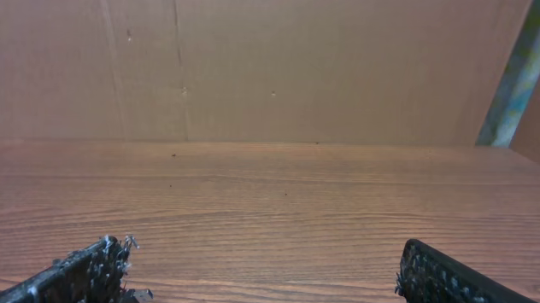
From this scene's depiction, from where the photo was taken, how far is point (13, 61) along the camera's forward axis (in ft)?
1.86

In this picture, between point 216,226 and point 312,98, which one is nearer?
point 216,226

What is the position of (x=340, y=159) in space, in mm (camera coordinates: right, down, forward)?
(142, 16, 561)

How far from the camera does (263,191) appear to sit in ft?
1.49

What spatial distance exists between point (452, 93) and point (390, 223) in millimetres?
373

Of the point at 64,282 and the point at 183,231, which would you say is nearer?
the point at 64,282

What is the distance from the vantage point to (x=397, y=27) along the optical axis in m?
0.54

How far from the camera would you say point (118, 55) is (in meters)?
0.56

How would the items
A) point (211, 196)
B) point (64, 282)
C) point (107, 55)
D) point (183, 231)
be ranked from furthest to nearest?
point (107, 55), point (211, 196), point (183, 231), point (64, 282)

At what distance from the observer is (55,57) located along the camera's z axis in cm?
56.3

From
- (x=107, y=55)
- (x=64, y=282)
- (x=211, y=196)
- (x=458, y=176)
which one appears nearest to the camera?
(x=64, y=282)

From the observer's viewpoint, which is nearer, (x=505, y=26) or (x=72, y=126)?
(x=505, y=26)

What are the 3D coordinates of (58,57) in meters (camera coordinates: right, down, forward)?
(-0.437, -0.194, 0.563)

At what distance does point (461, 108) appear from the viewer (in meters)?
0.60

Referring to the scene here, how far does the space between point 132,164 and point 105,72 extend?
21.3cm

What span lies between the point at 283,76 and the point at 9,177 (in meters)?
0.54

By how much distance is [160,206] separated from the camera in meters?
0.41

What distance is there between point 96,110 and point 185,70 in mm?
227

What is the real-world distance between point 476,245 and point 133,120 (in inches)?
25.83

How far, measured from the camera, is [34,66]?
571 mm

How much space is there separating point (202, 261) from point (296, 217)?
143 mm

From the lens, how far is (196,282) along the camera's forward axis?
0.30 m

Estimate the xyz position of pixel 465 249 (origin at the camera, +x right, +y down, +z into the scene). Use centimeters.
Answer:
(24.2, 12.2, 34.3)
